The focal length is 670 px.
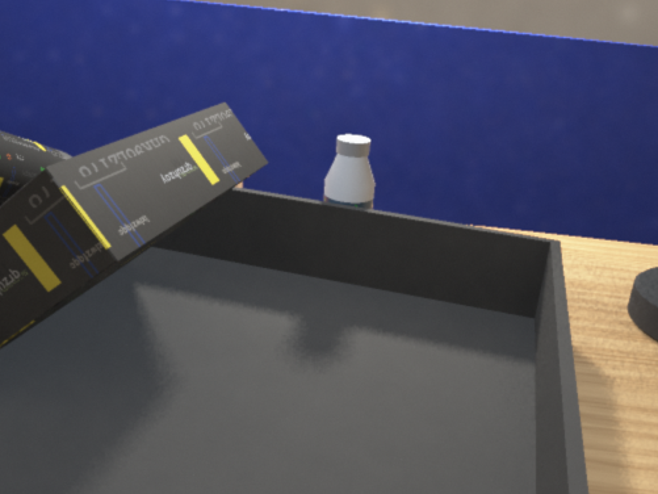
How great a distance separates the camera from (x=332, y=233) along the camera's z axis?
606mm

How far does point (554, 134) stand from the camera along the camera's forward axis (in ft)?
3.09

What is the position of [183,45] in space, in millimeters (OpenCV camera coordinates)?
(-206, -286, 958)

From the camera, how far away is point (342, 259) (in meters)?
0.61

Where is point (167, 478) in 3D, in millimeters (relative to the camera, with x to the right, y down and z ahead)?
(-88, 126, 374)

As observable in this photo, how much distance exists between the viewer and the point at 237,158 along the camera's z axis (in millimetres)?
511

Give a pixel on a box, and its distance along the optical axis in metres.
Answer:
[62, 241], 0.358 metres

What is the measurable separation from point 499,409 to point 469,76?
1.945 feet

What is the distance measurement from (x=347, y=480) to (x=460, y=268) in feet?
0.83

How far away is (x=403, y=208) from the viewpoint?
101.0 centimetres

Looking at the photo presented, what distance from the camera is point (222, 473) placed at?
0.38 m

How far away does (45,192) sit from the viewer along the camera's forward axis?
1.150ft

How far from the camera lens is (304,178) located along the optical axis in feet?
3.31
